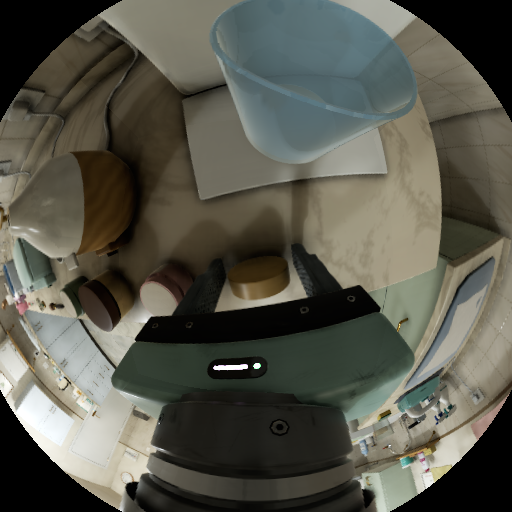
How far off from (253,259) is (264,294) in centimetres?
5.6

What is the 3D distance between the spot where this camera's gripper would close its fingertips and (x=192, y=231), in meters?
0.08

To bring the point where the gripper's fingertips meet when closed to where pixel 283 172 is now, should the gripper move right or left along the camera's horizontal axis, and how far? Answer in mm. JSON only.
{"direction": "right", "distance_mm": 25}

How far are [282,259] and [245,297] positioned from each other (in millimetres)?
54

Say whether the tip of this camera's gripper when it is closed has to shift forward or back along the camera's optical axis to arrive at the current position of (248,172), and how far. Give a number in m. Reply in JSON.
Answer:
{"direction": "back", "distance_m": 0.027}

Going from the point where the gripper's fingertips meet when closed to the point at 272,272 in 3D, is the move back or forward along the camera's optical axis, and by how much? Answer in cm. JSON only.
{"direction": "back", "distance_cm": 3.6}

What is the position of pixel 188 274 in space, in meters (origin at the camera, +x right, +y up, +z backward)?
(-0.084, -0.023, -0.204)

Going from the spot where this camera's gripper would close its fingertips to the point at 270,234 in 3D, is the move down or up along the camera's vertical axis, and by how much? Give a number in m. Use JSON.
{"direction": "up", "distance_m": 0.029}

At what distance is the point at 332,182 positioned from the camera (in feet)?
0.54

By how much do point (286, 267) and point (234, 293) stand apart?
2.10 inches

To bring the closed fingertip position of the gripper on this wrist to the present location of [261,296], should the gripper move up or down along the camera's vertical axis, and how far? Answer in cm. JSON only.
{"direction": "down", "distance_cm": 2.8}

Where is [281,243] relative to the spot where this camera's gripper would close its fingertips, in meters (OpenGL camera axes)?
(0.026, 0.020, -0.004)

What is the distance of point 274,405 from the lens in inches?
1.10

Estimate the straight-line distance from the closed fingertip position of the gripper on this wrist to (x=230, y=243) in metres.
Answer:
0.04

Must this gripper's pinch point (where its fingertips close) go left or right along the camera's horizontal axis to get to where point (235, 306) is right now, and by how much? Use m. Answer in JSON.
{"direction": "left", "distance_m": 0.029}

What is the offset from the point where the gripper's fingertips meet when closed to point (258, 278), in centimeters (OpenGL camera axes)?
(0.0, -1.3, 4.1)

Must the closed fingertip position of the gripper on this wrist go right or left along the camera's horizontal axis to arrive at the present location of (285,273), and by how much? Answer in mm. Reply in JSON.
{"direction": "right", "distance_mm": 24}

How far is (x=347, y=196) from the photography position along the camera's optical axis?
169 mm

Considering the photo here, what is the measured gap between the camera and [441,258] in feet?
0.80

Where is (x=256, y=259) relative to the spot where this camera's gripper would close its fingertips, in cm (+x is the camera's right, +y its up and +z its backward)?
(-0.1, 0.2, -0.4)
